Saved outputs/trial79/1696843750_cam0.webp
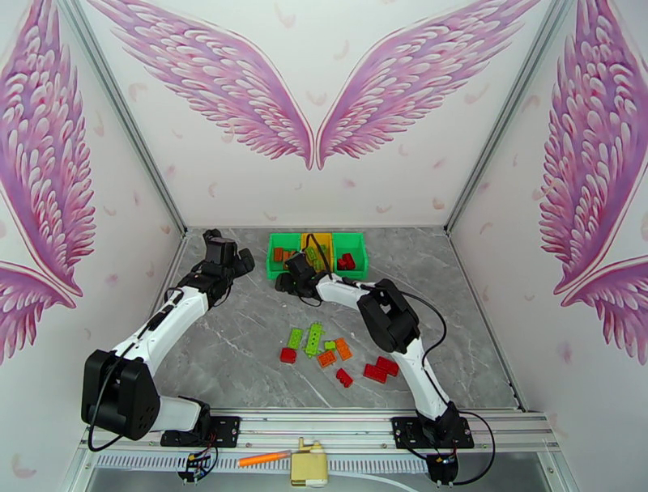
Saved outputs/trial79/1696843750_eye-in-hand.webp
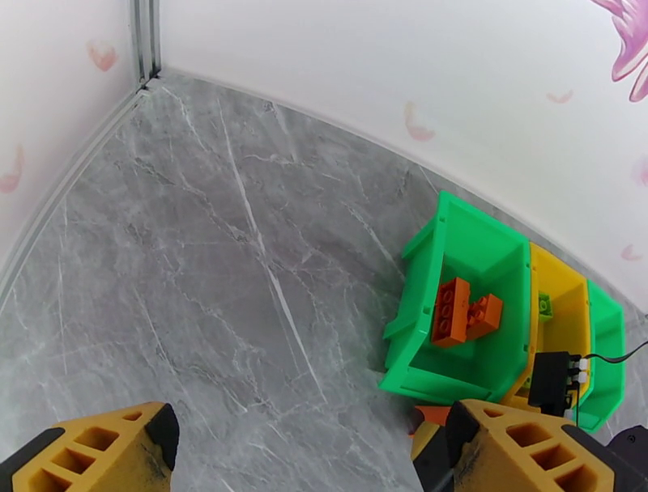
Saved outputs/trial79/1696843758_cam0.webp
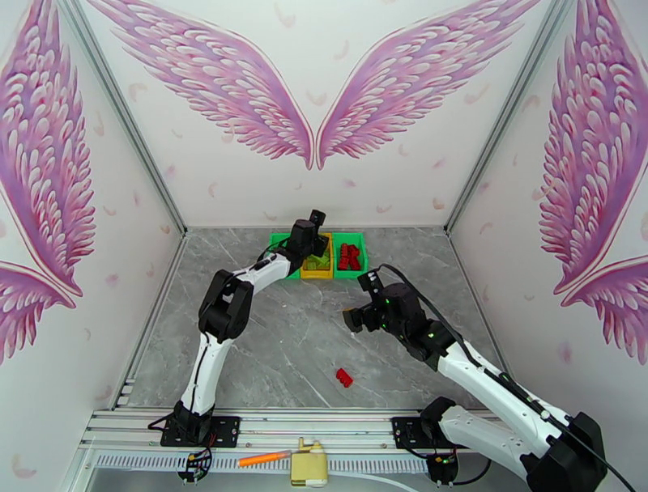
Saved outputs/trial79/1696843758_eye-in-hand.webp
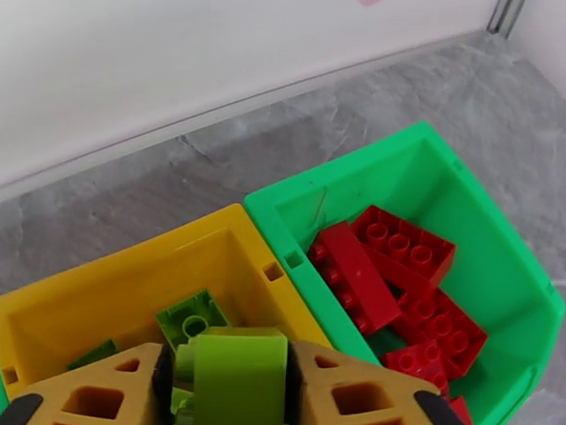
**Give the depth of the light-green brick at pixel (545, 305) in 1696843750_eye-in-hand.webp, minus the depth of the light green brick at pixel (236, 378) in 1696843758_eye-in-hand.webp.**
27.3 centimetres

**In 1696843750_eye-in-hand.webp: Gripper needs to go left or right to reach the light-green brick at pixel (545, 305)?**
Right

